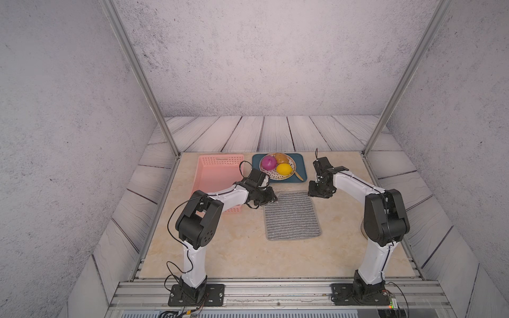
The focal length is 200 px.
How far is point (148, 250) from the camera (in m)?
0.866
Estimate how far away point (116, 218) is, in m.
0.754
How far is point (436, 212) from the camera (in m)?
0.779
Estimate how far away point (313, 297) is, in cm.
74.8
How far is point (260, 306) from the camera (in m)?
0.732
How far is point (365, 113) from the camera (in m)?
1.069
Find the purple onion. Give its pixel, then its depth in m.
(268, 163), 1.095 m
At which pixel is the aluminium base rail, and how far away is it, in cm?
(407, 294), 75.5 cm
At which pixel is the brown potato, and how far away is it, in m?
(281, 158), 1.138 m
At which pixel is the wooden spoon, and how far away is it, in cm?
(296, 174), 112.5 cm
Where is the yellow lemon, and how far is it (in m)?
(283, 169), 1.100 m
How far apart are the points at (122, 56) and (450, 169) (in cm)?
131.9
